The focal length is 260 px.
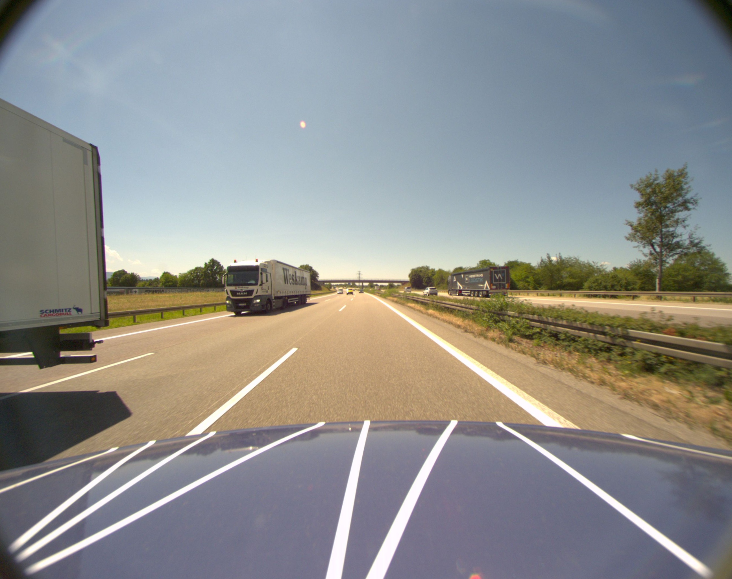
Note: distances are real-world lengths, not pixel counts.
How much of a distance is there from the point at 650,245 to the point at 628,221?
3.61 m

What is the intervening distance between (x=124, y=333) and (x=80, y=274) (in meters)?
10.0

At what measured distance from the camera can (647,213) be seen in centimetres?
2296

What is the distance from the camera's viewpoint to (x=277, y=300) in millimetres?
20952

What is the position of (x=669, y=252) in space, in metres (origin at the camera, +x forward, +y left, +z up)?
(23.55, -27.68, 3.64)

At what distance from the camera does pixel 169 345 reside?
27.6 ft

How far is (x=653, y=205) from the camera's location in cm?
2205

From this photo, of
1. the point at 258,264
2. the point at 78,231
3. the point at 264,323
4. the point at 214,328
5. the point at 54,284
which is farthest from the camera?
the point at 258,264

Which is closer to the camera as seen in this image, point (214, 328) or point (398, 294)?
point (214, 328)

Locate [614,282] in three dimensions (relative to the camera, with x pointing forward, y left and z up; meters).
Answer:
(26.40, -25.39, 0.99)

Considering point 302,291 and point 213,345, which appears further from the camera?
point 302,291

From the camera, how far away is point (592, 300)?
23.5 metres

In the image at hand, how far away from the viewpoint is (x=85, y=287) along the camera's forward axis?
4089mm

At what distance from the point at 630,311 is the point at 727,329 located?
597cm

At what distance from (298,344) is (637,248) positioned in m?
31.2

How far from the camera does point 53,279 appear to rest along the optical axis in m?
3.70

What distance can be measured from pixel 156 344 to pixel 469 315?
11.4 meters

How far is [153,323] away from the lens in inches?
589

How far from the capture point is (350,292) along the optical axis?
243ft

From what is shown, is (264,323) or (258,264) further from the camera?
(258,264)

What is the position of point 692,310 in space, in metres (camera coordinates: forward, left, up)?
(14.32, -18.13, -1.01)

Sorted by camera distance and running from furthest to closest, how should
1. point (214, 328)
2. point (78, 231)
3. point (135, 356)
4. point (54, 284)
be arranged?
point (214, 328), point (135, 356), point (78, 231), point (54, 284)

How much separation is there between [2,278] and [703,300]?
108 ft
